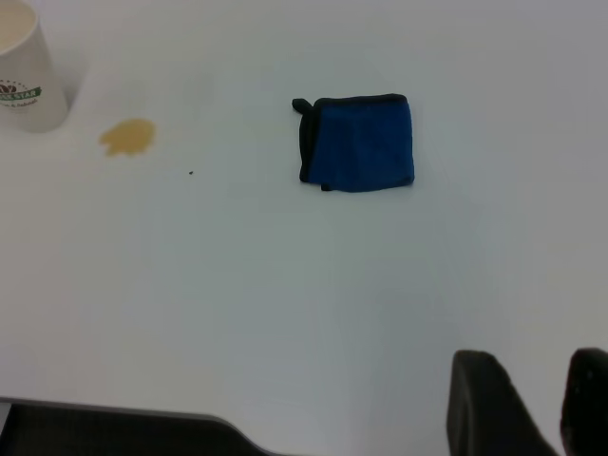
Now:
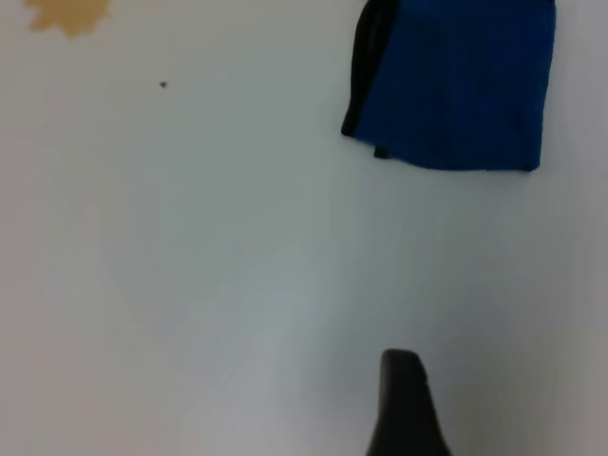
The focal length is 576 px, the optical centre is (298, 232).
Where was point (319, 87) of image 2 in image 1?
[282, 161]
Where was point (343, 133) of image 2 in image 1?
[301, 181]
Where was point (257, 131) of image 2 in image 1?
[249, 188]
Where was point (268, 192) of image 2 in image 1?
[260, 218]
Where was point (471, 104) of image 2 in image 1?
[371, 155]
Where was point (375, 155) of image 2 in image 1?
[322, 189]
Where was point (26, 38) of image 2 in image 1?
[103, 160]
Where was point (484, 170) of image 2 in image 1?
[386, 188]
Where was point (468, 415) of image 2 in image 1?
[407, 322]
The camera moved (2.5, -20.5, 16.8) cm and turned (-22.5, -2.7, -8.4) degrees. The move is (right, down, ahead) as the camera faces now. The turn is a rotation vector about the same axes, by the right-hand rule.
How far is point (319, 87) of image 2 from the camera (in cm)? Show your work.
In image 1: (282, 161)
Lens distortion: small
Corrected for the turn = (282, 161) rotated by (22.5, 2.7, 8.4) degrees = (339, -93)
Parallax in y = -93 - 87 = -180 px
Pixels from centre = -93 - 232 = -325 px
Depth = (focal length · move down - pixels from centre · move ahead) / parallax = (576 · (-20.5) - (-325) · 16.8) / (-180) = (-11808 - (-5460)) / (-180) = -6348 / (-180) = 35.3 cm
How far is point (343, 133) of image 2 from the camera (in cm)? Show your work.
In image 1: (301, 181)
Lens distortion: small
Corrected for the turn = (301, 181) rotated by (22.5, 2.7, 8.4) degrees = (357, -65)
Parallax in y = -65 - 133 = -198 px
Pixels from centre = -65 - 232 = -297 px
Depth = (focal length · move down - pixels from centre · move ahead) / parallax = (576 · (-20.5) - (-297) · 16.8) / (-198) = (-11808 - (-4989.6)) / (-198) = -6818.4 / (-198) = 34.4 cm
